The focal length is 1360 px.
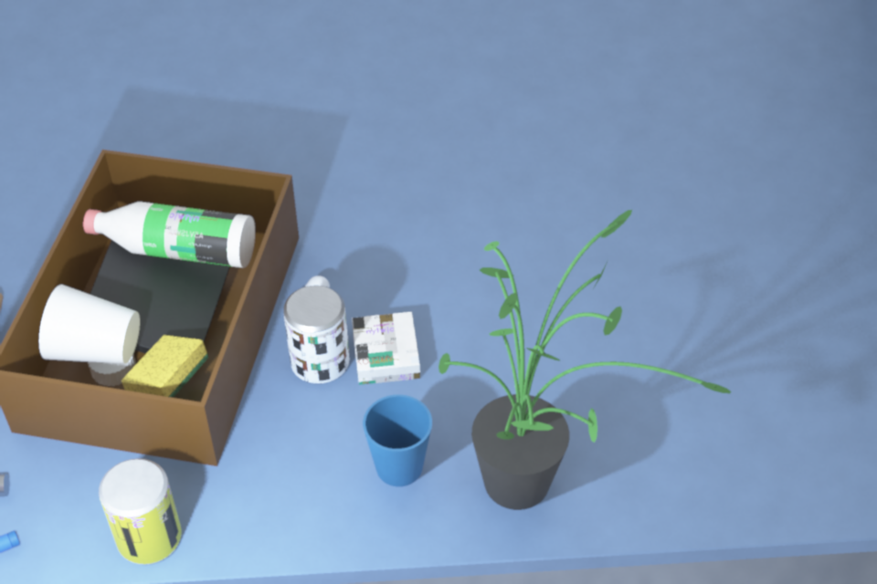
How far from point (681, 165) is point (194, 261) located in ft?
2.32

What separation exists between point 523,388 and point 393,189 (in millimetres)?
553

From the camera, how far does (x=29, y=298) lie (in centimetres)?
162.8

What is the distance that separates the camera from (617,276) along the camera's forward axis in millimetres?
1809

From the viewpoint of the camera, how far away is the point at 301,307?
163.1cm

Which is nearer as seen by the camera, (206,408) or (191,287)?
(206,408)

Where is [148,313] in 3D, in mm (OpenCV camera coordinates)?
(-364, 27, 1700)

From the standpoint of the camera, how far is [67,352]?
159.7 centimetres

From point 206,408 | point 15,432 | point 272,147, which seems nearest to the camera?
point 206,408

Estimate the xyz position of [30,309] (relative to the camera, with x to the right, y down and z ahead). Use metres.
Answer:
(-0.492, 0.021, 1.635)

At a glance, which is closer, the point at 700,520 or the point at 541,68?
the point at 700,520

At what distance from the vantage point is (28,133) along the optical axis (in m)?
2.00

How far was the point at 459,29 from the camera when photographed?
215.4 centimetres

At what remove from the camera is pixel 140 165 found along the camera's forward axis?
1800mm

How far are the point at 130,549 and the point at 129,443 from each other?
0.15 m

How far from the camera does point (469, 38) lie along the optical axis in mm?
2139

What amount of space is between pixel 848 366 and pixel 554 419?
426 millimetres

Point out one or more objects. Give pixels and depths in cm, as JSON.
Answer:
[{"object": "bottle", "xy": [177, 233], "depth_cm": 167.3}, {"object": "cup", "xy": [397, 432], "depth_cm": 160.6}]
